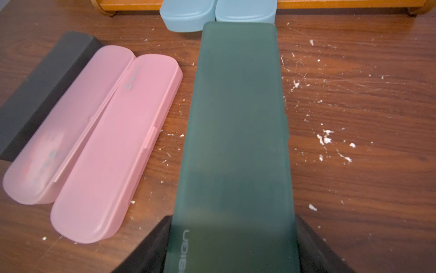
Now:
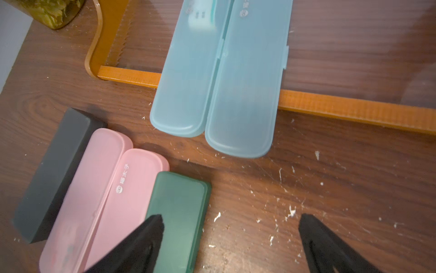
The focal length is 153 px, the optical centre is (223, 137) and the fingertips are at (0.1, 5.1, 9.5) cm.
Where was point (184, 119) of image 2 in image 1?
[193, 8]
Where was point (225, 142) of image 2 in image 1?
[234, 15]
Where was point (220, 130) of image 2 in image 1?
[229, 8]
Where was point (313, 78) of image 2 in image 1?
out of view
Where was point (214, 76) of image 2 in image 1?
out of view
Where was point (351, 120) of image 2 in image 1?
[334, 5]
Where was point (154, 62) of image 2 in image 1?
out of view
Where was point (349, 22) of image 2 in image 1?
out of view
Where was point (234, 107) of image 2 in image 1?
out of view
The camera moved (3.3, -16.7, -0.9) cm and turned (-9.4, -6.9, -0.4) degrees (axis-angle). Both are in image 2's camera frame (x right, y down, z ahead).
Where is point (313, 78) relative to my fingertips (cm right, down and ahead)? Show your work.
In image 1: out of view, so can't triangulate
Depth ≈ 18.6 cm
Right of the camera ≈ 10.9 cm
Down from the camera ≈ -6.7 cm
Offset = (right, down, depth) − fingertips = (10.9, -6.7, 18.6) − (0.1, 5.1, 9.5) = (10.8, -11.8, 9.1) cm
If I closed now, would that point be between the fingertips? no
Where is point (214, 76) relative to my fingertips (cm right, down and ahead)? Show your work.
In image 1: out of view, so can't triangulate
Depth ≈ 18.9 cm
Right of the camera ≈ -1.2 cm
Down from the camera ≈ -7.0 cm
Offset = (right, down, depth) − fingertips = (-1.2, -7.0, 18.9) − (0.1, 5.1, 9.5) = (-1.3, -12.1, 9.4) cm
If I closed now, would that point be between the fingertips? no
